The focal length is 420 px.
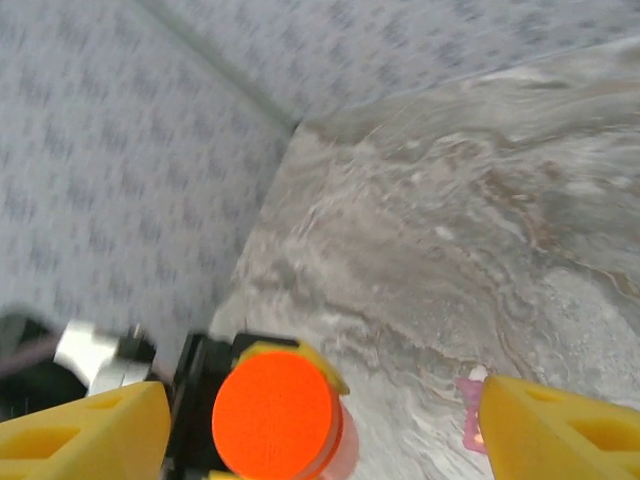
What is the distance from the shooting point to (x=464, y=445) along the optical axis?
1.275ft

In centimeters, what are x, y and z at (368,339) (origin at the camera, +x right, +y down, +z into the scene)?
(6.1, 12.6, 52.4)

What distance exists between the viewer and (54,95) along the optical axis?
0.664 meters

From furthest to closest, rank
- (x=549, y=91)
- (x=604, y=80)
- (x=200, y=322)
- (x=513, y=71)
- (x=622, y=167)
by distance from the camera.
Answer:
1. (x=200, y=322)
2. (x=513, y=71)
3. (x=549, y=91)
4. (x=604, y=80)
5. (x=622, y=167)

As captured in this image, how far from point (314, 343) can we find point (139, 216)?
0.414m

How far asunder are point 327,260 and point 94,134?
45.6 centimetres

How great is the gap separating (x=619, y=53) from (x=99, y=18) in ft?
2.544

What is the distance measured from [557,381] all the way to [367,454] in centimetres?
21.3

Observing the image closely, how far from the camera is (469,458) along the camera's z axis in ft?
1.255

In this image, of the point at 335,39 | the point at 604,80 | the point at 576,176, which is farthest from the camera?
the point at 335,39

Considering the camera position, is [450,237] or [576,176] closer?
[576,176]

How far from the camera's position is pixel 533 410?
0.072 m

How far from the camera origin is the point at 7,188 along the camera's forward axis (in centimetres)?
62.8

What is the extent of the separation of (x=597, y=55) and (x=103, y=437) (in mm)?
608

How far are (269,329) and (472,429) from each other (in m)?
0.357

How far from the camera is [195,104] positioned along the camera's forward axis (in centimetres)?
82.4

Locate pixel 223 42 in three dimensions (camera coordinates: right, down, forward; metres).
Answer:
(-0.186, -0.377, 0.788)

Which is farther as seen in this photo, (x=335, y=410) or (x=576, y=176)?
(x=576, y=176)

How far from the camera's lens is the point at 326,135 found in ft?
2.671

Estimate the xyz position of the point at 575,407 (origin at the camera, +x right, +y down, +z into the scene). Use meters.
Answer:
(0.046, 0.030, 0.073)

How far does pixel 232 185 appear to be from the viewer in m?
0.886

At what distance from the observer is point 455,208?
0.525 metres
